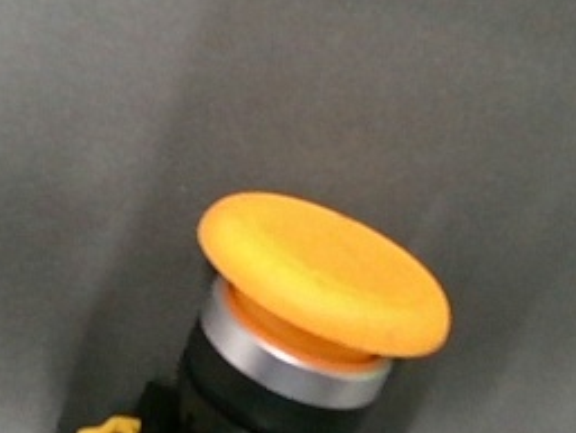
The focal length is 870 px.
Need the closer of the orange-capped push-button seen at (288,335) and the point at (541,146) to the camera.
The orange-capped push-button seen at (288,335).

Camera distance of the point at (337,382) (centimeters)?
~12.6 centimeters.

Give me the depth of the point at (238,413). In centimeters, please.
~12.8 centimeters.

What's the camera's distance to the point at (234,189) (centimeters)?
~14.4 centimeters.

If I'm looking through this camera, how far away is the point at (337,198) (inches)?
~5.8 inches.

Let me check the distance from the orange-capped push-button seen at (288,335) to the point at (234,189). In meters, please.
~0.031 meters.

